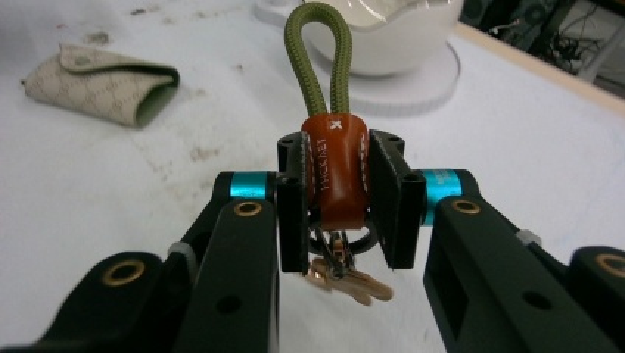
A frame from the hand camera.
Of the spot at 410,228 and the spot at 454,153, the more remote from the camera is the spot at 454,153.
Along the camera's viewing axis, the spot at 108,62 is 25.3 cm out.
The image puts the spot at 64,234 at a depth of 19.2 cm.
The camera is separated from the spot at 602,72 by 150.4 cm.
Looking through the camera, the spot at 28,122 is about 24.9 cm away.
